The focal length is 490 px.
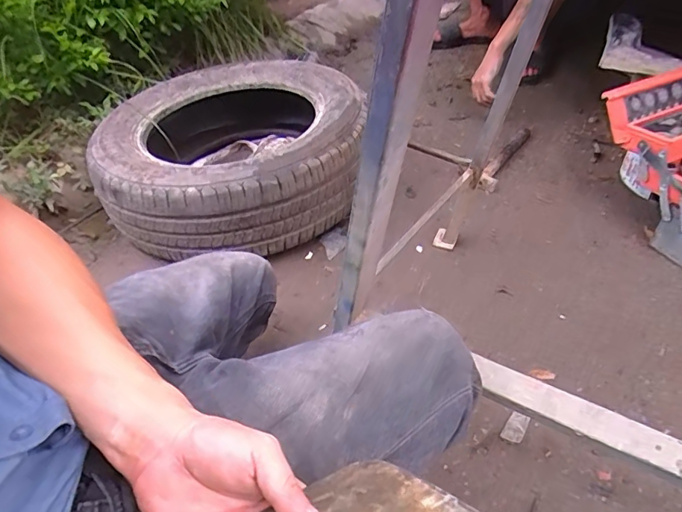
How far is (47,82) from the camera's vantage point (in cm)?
122.4

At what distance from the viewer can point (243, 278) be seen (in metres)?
0.721

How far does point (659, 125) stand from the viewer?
0.995m

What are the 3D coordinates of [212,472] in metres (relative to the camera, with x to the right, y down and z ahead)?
(-0.080, 0.135, 0.305)

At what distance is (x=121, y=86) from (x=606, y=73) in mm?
1316

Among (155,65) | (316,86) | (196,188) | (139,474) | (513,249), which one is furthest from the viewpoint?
(155,65)

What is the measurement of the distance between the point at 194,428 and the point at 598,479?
2.014ft

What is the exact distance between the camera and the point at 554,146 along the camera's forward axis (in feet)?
4.324

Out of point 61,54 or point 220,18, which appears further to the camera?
point 220,18

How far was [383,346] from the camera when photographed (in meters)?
0.474

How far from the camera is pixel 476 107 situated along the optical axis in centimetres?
144.0

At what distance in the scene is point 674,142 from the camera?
91.3 centimetres

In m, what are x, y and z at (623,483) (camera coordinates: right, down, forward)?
(0.388, 0.312, 0.675)

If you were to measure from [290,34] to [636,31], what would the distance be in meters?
1.073

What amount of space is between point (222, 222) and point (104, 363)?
60.2 centimetres

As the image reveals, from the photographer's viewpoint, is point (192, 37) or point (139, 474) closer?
point (139, 474)

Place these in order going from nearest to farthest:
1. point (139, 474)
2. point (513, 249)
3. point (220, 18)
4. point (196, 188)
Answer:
point (139, 474)
point (196, 188)
point (513, 249)
point (220, 18)

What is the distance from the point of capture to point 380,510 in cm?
30.5

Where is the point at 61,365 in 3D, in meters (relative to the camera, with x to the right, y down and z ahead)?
(-0.193, 0.076, 0.340)

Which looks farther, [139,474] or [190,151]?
[190,151]

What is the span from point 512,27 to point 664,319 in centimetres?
71.3

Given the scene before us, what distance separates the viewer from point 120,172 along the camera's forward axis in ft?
3.106

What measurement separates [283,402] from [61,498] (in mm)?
165
